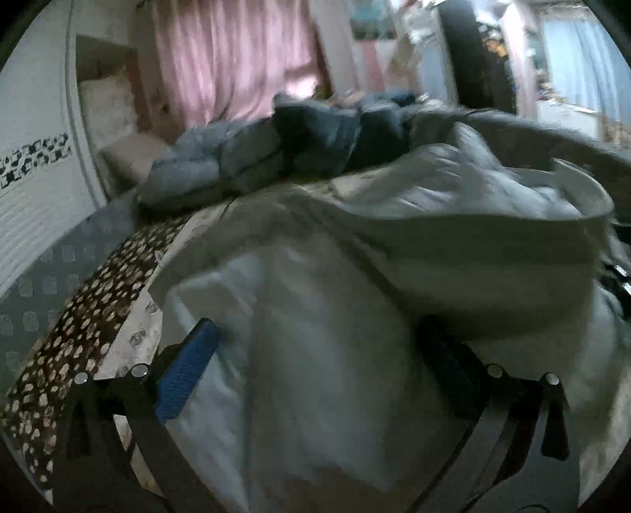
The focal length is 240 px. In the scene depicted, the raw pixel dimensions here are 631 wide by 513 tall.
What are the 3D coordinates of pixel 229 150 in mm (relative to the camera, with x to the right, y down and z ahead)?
(-401, -476, 1019)

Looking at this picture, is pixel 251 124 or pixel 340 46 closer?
pixel 251 124

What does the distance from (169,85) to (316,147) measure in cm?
164.2

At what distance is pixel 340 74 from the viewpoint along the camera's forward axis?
160.5cm

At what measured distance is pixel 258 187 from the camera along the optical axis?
102.2 centimetres

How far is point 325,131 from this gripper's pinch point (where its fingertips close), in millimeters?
898

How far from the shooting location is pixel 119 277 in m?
0.64

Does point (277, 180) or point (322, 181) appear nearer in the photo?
point (322, 181)

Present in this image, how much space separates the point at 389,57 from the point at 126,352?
96.54 inches

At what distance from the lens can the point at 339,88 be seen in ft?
5.46

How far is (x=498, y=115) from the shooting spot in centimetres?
45.1

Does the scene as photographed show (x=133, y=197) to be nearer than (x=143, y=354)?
No

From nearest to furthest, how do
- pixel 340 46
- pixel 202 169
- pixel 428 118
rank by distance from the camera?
pixel 428 118 → pixel 202 169 → pixel 340 46

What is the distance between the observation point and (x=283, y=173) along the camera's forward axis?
1.04 m

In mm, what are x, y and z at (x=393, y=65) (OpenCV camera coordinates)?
(679, -1628, 1584)

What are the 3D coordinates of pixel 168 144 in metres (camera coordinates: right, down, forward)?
(-1.213, -0.893, 1.608)

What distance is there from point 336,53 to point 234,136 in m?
1.30

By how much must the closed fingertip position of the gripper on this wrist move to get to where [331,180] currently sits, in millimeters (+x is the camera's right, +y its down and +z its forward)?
(63, -308, 772)

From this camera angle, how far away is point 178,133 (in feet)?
5.39

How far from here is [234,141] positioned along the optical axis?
40.25 inches

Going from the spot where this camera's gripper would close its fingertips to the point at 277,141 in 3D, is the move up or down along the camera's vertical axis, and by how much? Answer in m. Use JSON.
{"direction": "up", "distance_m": 0.516}

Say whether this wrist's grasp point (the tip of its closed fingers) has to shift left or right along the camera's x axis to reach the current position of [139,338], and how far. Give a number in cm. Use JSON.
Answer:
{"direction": "left", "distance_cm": 34.9}

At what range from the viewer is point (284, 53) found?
146.5 centimetres

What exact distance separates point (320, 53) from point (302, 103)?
119.9 cm

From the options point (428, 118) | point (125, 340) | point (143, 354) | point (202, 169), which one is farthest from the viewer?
point (202, 169)

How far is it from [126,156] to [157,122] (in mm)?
570

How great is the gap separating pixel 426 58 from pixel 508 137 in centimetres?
193.1
